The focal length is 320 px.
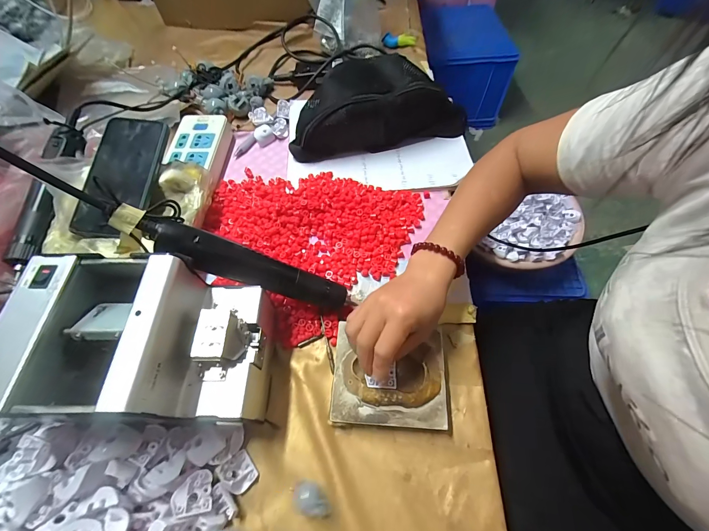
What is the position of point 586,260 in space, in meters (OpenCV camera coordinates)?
(1.031, -0.023, 1.404)

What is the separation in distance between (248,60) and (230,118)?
0.803 ft

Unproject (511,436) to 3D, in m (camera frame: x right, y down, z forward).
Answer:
(0.181, 0.197, 0.364)

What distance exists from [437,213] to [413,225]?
0.161ft

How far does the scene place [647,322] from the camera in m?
0.225

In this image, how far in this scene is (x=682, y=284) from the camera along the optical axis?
20.7cm

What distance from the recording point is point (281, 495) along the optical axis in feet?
0.994

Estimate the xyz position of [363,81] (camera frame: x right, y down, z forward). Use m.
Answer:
(0.015, -0.305, 0.522)

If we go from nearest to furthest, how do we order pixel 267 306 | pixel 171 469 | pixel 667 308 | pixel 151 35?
1. pixel 667 308
2. pixel 171 469
3. pixel 267 306
4. pixel 151 35

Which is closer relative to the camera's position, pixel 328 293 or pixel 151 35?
pixel 328 293

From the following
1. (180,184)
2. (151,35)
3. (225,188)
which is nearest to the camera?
(180,184)

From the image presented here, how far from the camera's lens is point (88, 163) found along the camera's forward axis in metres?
0.419

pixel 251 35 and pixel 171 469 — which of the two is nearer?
pixel 171 469

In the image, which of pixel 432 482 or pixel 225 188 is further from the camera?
pixel 225 188

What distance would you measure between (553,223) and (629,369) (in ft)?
2.120

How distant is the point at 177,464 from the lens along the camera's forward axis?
0.283 meters

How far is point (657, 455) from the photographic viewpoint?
0.224 meters

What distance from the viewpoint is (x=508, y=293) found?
2.810ft

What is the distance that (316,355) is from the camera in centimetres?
36.7

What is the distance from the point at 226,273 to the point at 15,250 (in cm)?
27.5

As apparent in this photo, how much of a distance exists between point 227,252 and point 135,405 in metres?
0.151

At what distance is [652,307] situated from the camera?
0.223 metres

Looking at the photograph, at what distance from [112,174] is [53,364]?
0.853 ft
